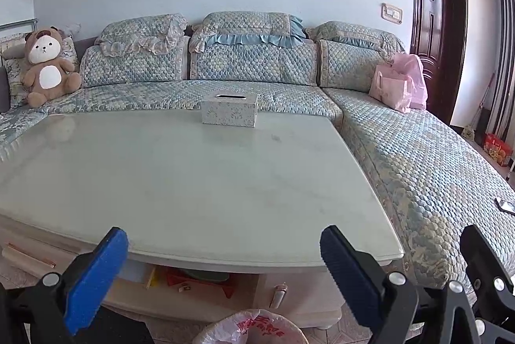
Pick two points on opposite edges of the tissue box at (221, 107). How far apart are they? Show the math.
Real size ≈ 18.9 cm
Opposite edges: (200, 106), (256, 111)
Size in the image = √((256 − 200)² + (111 − 106)²) = 56 px
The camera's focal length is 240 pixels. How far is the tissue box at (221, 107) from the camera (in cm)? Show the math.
Distance from the camera = focal length × real size / size in the image = 240 × 18.9 / 56 = 81.0 cm
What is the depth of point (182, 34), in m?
1.63
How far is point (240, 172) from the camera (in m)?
0.59
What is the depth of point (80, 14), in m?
1.75
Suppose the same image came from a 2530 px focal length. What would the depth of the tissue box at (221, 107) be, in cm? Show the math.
Distance from the camera = focal length × real size / size in the image = 2530 × 18.9 / 56 = 853.9 cm
